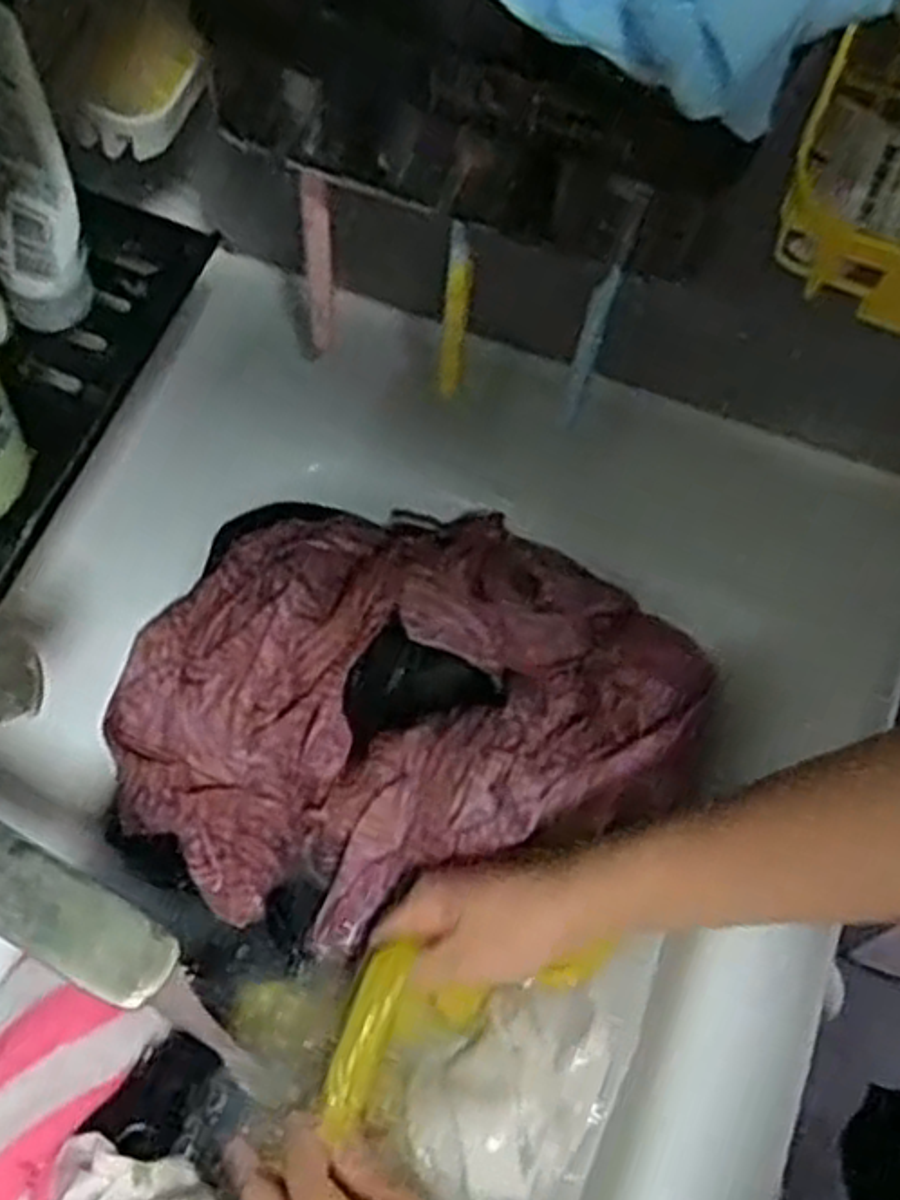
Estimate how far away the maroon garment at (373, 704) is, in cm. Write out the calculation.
Edge pixels: (102, 721), (708, 721)
Actual span ≈ 32.7 cm
Span in the image = 708 - 102 = 606 px
Focal length ≈ 1180 px
Depth = focal length × actual span / span in the image = 1180 × 32.7 / 606 = 63.7 cm
